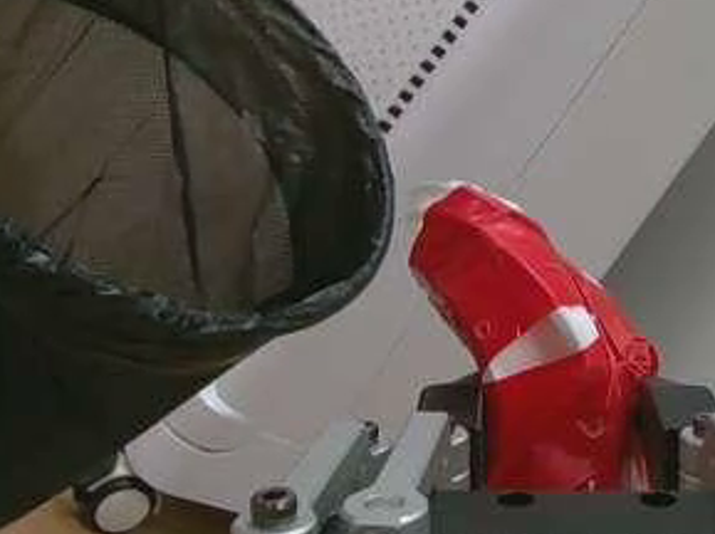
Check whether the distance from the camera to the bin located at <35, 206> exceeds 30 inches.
No
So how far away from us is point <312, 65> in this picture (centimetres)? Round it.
49 centimetres
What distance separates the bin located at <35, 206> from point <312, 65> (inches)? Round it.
6 inches
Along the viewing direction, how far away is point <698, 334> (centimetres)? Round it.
102 centimetres
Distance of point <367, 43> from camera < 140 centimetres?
Yes
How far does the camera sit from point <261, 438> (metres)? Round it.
0.79 metres
